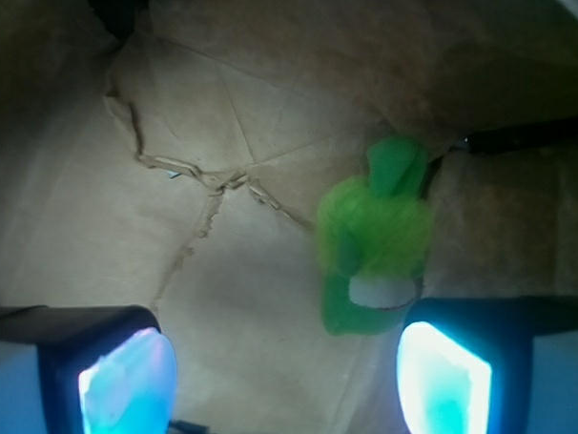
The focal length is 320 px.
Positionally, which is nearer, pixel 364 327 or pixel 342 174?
pixel 364 327

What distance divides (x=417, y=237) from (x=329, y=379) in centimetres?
7.5

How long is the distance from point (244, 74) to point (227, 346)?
12.5 cm

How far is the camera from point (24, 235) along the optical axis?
126 millimetres

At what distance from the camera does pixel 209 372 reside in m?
0.133

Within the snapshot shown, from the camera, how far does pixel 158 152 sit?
0.139 meters

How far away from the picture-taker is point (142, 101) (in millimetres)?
139

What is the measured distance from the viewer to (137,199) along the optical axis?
0.447ft

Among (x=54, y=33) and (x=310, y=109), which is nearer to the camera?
(x=54, y=33)

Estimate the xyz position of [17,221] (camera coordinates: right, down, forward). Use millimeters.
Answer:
(-119, 2, 126)

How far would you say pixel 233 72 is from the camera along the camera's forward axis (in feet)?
0.482

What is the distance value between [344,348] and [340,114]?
10.9 centimetres

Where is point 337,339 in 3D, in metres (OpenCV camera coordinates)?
(0.022, 0.055, 0.143)

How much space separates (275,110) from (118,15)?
3.04 inches

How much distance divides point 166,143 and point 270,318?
9.2 centimetres

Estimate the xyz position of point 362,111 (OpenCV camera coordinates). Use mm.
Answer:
(35, -50, 148)

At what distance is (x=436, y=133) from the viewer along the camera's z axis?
0.450 ft

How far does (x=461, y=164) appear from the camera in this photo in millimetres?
136

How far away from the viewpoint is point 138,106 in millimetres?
139
